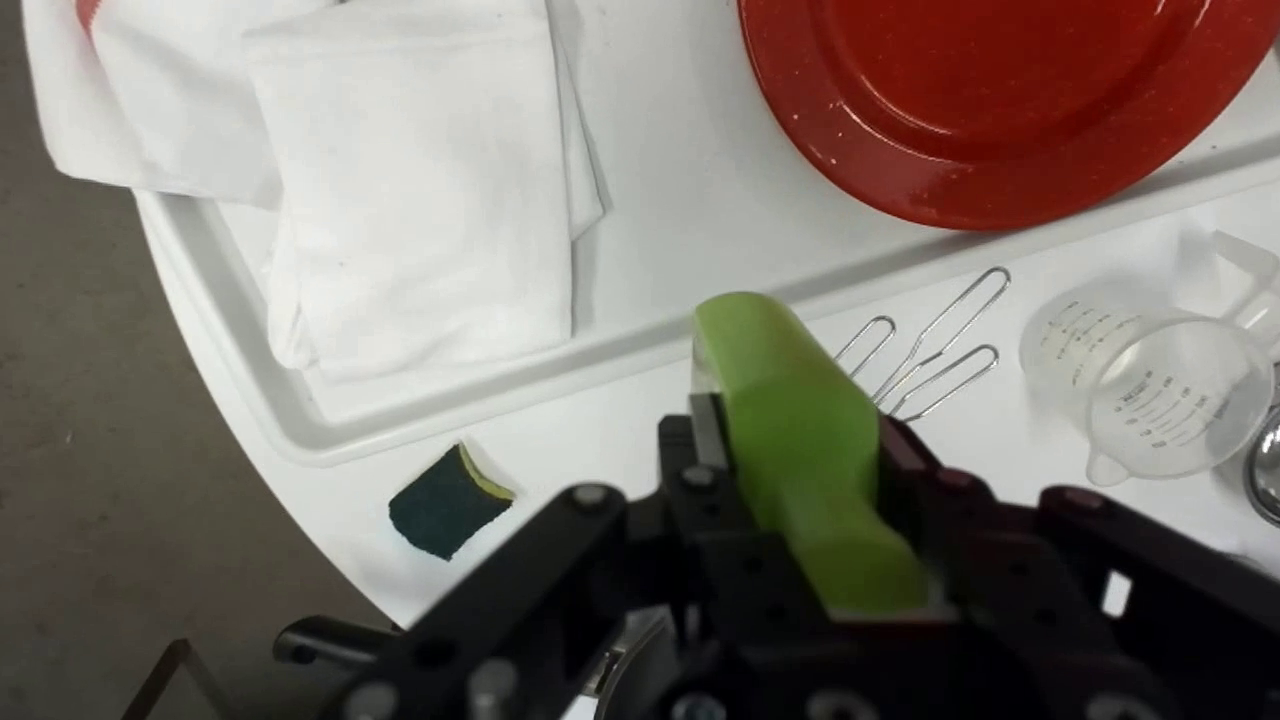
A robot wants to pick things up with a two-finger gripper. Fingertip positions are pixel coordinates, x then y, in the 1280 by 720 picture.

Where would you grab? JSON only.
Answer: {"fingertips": [[407, 461], [490, 534]]}

